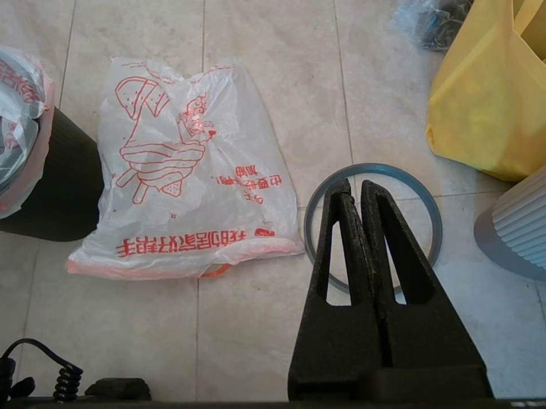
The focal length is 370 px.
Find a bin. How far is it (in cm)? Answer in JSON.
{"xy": [62, 187], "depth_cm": 56.5}
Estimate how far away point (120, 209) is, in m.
0.561
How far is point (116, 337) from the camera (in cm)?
63.6
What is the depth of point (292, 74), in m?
0.797
